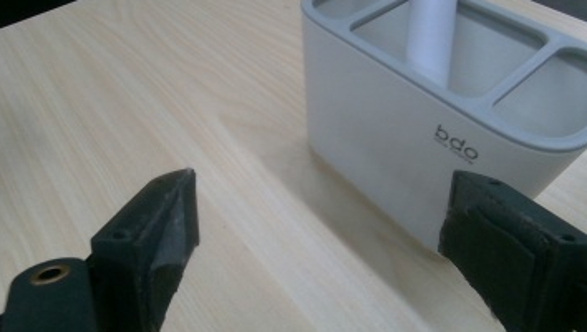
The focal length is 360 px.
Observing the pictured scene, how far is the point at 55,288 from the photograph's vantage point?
59 millimetres

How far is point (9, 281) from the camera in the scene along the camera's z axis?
221mm

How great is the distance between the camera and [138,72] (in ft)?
1.114

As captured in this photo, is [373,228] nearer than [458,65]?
No

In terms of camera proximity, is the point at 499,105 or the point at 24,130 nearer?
the point at 499,105

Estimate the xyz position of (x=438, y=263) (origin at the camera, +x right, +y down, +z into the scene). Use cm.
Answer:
(8.9, 5.9, 22.1)

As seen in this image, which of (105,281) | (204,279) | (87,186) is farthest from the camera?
(87,186)

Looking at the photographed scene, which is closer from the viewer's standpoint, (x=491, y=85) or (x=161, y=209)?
(x=161, y=209)

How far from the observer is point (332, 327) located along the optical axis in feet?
0.659

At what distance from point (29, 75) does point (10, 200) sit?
14.9 cm

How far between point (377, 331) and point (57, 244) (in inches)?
8.25

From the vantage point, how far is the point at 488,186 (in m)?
0.086

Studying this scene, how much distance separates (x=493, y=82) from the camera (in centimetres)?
20.1

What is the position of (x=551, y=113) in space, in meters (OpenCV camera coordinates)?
(0.128, -0.026, 0.180)

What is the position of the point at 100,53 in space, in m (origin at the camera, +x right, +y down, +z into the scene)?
(-0.195, -0.113, 0.359)

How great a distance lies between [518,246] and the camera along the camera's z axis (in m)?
0.073

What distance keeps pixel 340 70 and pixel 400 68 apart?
0.039m

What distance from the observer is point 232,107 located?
307 millimetres

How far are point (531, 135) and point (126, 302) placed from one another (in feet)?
0.452

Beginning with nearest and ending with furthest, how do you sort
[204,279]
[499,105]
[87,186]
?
[499,105] → [204,279] → [87,186]

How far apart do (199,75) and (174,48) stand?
0.173 feet

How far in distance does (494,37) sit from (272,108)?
0.556ft

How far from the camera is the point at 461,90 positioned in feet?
0.712
